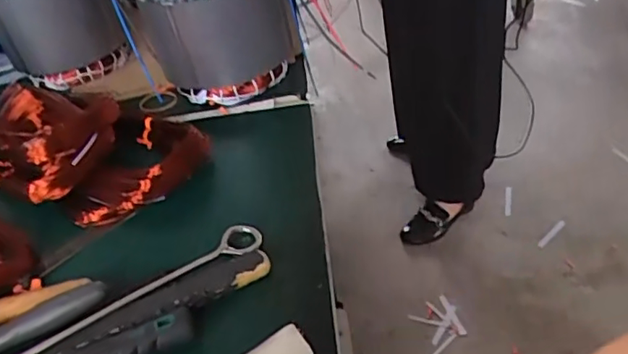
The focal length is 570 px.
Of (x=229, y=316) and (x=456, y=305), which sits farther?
(x=456, y=305)

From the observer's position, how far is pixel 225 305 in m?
0.453

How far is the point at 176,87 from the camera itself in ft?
2.162

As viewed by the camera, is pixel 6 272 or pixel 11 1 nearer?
pixel 6 272

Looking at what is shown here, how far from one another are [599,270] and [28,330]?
130.8 cm

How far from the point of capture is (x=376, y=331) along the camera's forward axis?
125.6 cm

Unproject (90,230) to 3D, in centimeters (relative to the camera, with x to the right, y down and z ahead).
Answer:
(-20.6, 4.9, 53.8)

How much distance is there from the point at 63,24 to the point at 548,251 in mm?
1174

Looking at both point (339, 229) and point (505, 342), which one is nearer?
point (505, 342)

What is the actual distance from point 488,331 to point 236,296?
0.921 metres

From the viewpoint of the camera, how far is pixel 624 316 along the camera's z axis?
49.60 inches

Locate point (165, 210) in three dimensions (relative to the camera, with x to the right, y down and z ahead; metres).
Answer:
(-0.143, 0.032, 0.560)

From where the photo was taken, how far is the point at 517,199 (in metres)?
1.410

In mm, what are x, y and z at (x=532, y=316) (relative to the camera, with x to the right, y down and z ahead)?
(483, 308, 1266)

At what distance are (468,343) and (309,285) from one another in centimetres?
86.8

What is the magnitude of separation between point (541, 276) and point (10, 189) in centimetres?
116.7

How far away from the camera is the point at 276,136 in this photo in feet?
2.074

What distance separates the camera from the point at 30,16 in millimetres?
669

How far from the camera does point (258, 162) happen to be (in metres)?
0.621

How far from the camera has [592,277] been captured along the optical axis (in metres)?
1.363

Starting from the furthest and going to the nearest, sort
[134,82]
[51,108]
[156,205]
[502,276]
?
[502,276] → [134,82] → [51,108] → [156,205]

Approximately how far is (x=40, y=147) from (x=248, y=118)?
206mm

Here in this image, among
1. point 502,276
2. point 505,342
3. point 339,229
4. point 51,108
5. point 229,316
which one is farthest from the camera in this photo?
point 339,229
